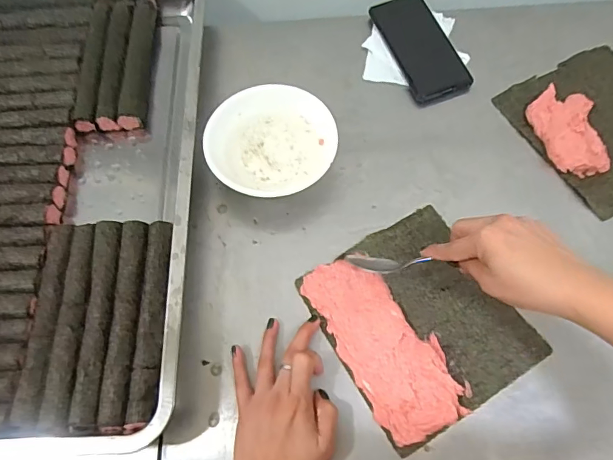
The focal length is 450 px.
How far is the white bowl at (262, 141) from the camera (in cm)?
52.4
